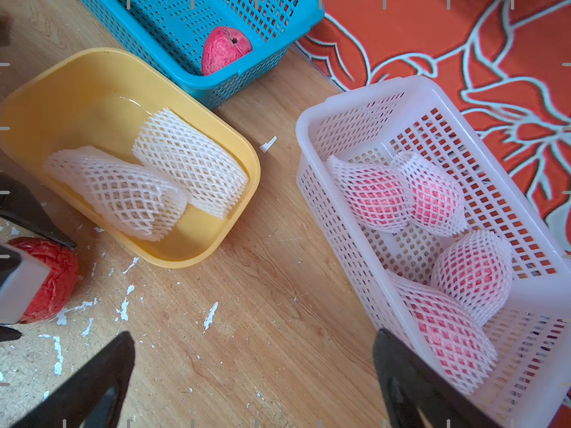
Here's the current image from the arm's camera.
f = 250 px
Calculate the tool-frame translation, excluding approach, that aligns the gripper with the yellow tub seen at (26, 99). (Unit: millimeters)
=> 233 millimetres to the left; 65 millimetres up
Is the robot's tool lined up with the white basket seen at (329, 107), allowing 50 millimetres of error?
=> no
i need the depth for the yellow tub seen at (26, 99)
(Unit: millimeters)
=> ~247 millimetres
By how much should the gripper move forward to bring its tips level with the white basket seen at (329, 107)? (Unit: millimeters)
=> ~243 millimetres
